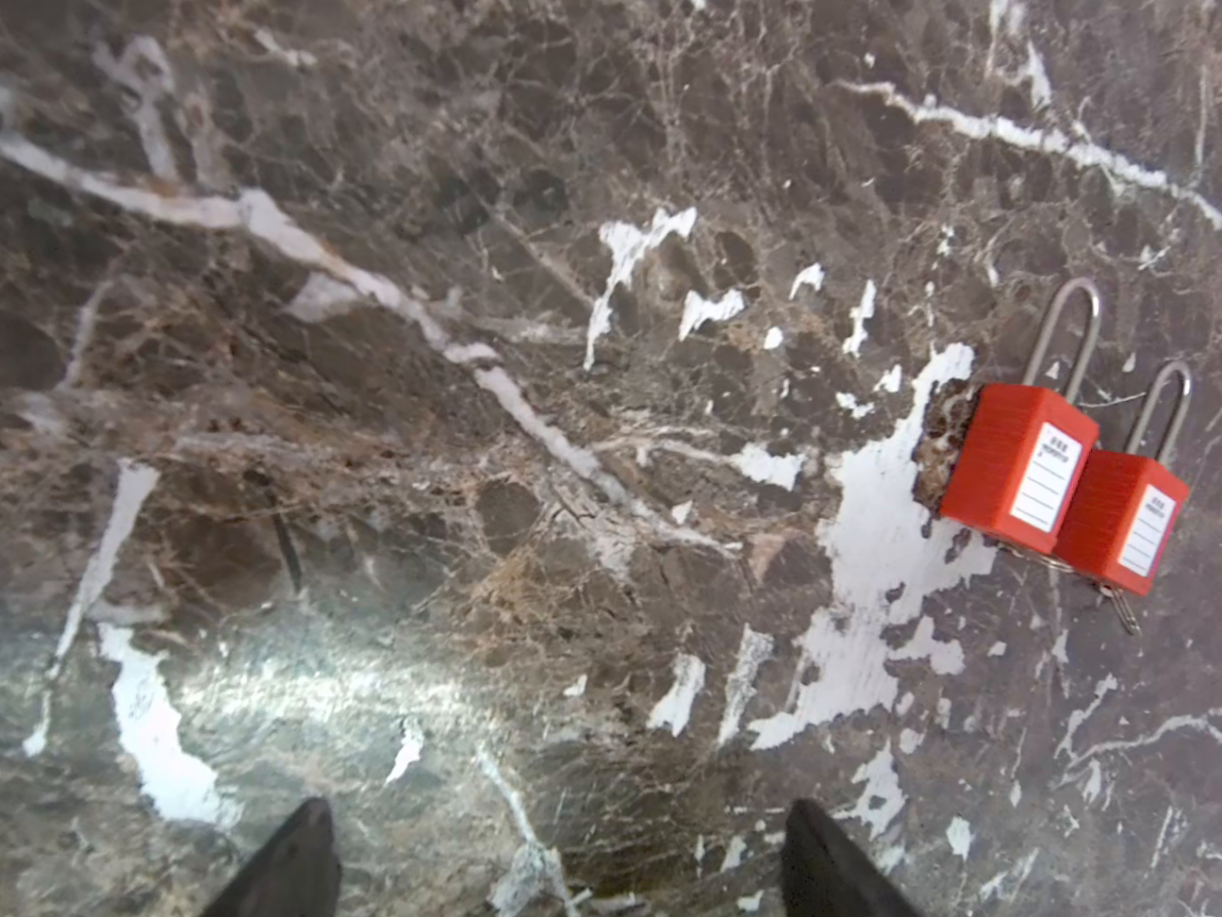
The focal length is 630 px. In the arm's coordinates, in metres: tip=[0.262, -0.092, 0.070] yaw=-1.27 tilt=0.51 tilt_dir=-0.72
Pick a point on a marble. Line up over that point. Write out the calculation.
Marble: pixel (342, 330)
Going straight down, the gripper lands at: (431, 650)
Gap right in the image ≈ -0.016 m
Gap up in the image ≈ 0.069 m
Image right, in the arm's axes = (cos(yaw), sin(yaw)) = (cos(-1.27), sin(-1.27)) = (0.296, -0.955)
Image up, in the arm's axes = (-sin(yaw), cos(yaw)) = (0.955, 0.296)
Move = gap right × image right + gap up × image up = -0.016 × (0.296, -0.955) + 0.069 × (0.955, 0.296) = (0.061, 0.036) m
New position = tip + move = (0.262, -0.092) + (0.061, 0.036) = (0.323, -0.056) m
Length of the move = √(0.061² + 0.036²) = 0.071 m
Already lined up (within 0.02 m)? 0.071 ≥ 0.02, so no
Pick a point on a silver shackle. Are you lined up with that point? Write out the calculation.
Silver shackle: pixel (1078, 283)
Going straight down, the gripper lands at: (431, 650)
Gap right in the image ≈ 0.231 m
Gap up in the image ≈ 0.084 m
Image right, in the arm's axes = (cos(yaw), sin(yaw)) = (cos(-1.27), sin(-1.27)) = (0.296, -0.955)
Image up, in the arm's axes = (-sin(yaw), cos(yaw)) = (0.955, 0.296)
Move = gap right × image right + gap up × image up = 0.231 × (0.296, -0.955) + 0.084 × (0.955, 0.296) = (0.149, -0.196) m
New position = tip + move = (0.262, -0.092) + (0.149, -0.196) = (0.411, -0.288) m
Length of the move = √(0.149² + (-0.196)²) = 0.246 m
Lined up (within 0.02 m)? 0.246 ≥ 0.02, so no
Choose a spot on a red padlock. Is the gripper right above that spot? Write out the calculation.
Red padlock: pixel (1033, 437)
Going straight down, the gripper lands at: (431, 650)
Gap right in the image ≈ 0.191 m
Gap up in the image ≈ 0.038 m
Image right, in the arm's axes = (cos(yaw), sin(yaw)) = (cos(-1.27), sin(-1.27)) = (0.296, -0.955)
Image up, in the arm's axes = (-sin(yaw), cos(yaw)) = (0.955, 0.296)
Move = gap right × image right + gap up × image up = 0.191 × (0.296, -0.955) + 0.038 × (0.955, 0.296) = (0.093, -0.171) m
New position = tip + move = (0.262, -0.092) + (0.093, -0.171) = (0.355, -0.263) m
Length of the move = √(0.093² + (-0.171)²) = 0.195 m
Lined up (within 0.02 m)? 0.195 ≥ 0.02, so no
